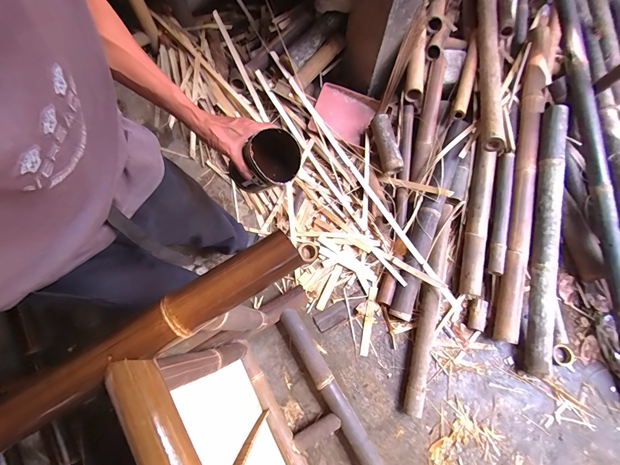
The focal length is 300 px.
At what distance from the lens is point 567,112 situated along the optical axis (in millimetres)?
1115

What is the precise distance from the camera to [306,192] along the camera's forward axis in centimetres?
133.9

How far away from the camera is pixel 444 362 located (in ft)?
3.82

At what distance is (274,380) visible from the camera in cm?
113.9

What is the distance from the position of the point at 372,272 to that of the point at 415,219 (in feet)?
0.96

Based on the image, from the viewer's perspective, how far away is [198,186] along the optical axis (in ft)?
2.35

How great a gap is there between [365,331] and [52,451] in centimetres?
111.2

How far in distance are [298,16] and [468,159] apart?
1070mm

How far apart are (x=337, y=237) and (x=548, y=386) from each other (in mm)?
983

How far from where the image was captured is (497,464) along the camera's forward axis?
1.06 metres

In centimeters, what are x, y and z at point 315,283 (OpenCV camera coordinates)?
(2.4, 21.1, 123.3)

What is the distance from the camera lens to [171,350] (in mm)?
662

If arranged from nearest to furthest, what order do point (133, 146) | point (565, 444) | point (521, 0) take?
point (133, 146) → point (565, 444) → point (521, 0)

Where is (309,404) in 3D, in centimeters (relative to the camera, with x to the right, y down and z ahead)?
(-0.2, 64.4, 110.3)

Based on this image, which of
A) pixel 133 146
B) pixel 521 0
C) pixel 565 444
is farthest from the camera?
pixel 521 0

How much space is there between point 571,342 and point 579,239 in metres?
0.41

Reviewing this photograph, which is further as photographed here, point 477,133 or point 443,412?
point 477,133

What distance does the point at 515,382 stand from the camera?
1142 millimetres

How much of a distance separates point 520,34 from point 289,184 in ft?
4.71

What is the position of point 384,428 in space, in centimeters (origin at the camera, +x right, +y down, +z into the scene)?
(27.9, 73.0, 110.2)

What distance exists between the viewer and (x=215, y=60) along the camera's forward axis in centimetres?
153.1

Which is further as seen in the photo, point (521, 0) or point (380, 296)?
point (521, 0)

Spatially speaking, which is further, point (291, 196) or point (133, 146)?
point (291, 196)
